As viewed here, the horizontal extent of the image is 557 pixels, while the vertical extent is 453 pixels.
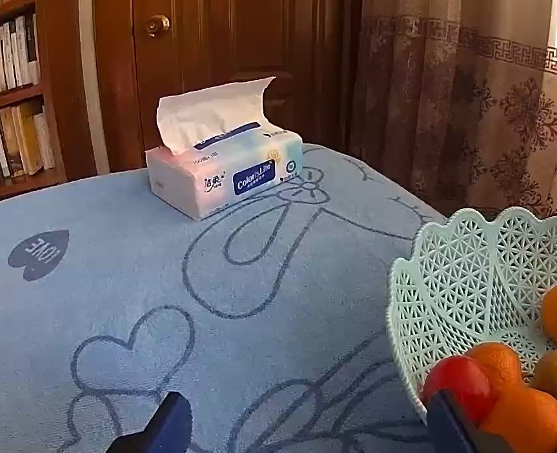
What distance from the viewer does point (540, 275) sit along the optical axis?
0.229 meters

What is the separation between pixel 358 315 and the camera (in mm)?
232

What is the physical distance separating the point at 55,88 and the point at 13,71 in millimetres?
171

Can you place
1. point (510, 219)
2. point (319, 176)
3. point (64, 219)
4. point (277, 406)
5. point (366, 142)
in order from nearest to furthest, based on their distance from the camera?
point (277, 406) < point (510, 219) < point (64, 219) < point (319, 176) < point (366, 142)

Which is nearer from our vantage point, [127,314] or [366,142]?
[127,314]

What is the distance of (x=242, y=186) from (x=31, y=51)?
0.970m

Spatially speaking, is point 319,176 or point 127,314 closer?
point 127,314

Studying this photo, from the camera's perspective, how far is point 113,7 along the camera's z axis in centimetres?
101.8

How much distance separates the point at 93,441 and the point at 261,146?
28.0 centimetres

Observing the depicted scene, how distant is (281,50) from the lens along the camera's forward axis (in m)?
1.150

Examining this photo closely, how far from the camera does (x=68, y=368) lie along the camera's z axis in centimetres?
19.6

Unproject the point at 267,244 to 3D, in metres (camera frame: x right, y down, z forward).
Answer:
(-0.008, 0.013, 0.299)

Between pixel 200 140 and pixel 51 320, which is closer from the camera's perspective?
pixel 51 320

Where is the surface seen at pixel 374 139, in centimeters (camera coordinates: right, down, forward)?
(23.8, -22.6, 97.3)

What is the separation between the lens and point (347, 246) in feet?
0.973

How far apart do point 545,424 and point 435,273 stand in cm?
11.5

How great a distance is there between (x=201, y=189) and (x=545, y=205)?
549 millimetres

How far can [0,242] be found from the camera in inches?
12.65

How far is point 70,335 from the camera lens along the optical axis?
0.218 meters

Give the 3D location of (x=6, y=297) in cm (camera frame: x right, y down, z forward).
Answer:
(-21.1, 4.4, 25.1)

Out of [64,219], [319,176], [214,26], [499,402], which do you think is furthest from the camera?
[214,26]

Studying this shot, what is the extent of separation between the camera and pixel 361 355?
0.205 metres

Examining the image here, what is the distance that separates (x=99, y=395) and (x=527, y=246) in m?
0.280
